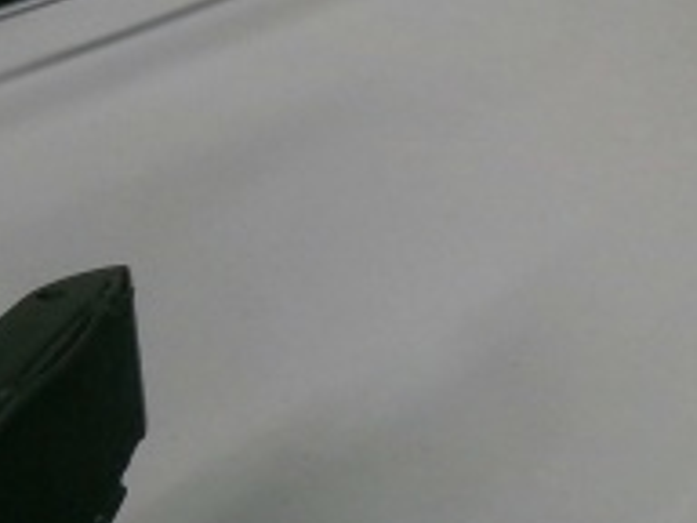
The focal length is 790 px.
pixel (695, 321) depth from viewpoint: 15.8 centimeters
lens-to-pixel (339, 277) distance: 15.7 centimeters
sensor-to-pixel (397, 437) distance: 13.8 centimeters
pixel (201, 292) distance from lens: 15.2 centimeters
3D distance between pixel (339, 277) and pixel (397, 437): 3.5 centimeters
